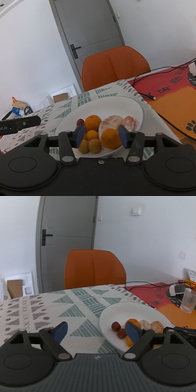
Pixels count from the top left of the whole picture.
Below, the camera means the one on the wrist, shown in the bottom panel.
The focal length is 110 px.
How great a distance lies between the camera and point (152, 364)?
4.7 cm

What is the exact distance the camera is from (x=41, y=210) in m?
1.05

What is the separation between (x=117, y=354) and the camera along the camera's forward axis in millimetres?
59

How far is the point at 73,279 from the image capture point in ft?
2.20

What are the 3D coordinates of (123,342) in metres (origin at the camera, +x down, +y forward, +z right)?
(0.114, 0.241, 0.059)

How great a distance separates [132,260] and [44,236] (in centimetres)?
117.8

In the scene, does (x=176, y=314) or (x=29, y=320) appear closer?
(x=29, y=320)

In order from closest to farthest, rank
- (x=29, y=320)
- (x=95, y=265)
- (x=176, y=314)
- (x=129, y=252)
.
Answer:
(x=29, y=320) → (x=176, y=314) → (x=95, y=265) → (x=129, y=252)

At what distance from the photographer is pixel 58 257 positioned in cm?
149.3

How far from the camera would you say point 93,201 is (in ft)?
4.39

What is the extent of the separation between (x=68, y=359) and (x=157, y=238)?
40.27 inches

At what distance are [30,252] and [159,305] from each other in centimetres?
157.8

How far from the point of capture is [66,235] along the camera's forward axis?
1408 mm

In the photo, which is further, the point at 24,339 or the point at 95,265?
the point at 95,265

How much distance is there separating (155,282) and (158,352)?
966 millimetres

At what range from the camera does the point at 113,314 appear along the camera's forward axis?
0.31 metres

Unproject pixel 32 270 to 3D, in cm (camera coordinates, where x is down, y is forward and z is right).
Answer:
(-34.6, 138.3, -92.3)
